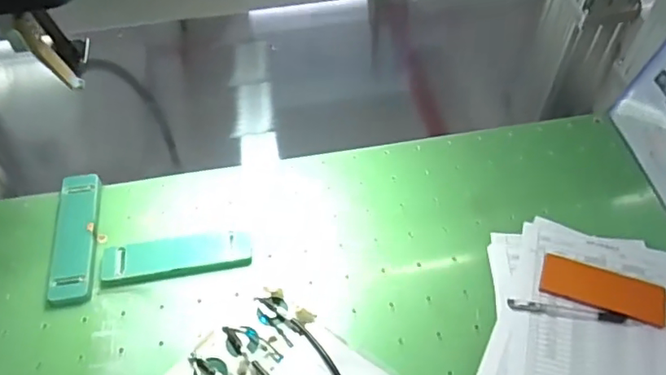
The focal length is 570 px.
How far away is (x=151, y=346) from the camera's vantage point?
2.357 ft

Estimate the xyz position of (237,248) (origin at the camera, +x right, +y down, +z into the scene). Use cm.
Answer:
(-13.4, 8.5, 79.1)

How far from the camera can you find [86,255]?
773 mm

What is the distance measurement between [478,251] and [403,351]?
17.6cm

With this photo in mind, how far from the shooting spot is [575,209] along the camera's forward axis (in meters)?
0.81

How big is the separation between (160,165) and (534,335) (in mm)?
1236

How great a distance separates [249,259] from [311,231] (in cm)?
9.5

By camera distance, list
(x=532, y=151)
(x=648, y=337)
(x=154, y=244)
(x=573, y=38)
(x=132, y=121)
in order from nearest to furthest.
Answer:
1. (x=648, y=337)
2. (x=154, y=244)
3. (x=532, y=151)
4. (x=573, y=38)
5. (x=132, y=121)

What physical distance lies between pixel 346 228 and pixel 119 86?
95.1 cm

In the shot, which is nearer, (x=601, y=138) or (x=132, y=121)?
(x=601, y=138)

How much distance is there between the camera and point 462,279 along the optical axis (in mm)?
753

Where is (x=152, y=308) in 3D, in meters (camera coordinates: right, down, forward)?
(-0.237, 0.159, 0.746)

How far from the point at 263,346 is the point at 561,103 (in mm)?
943

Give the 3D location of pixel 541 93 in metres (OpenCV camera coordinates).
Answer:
(0.460, -0.207, 1.248)

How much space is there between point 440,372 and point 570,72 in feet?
2.42

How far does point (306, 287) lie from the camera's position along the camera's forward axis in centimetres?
75.9

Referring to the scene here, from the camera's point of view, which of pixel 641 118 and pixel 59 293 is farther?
pixel 641 118

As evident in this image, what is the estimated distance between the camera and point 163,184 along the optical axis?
2.778 feet

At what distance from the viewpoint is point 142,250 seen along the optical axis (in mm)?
778

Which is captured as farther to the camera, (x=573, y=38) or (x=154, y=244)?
(x=573, y=38)

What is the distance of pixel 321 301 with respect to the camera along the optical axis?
2.448ft

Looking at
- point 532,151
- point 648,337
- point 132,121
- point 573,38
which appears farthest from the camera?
point 132,121

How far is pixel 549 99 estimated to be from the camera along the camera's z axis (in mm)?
1225
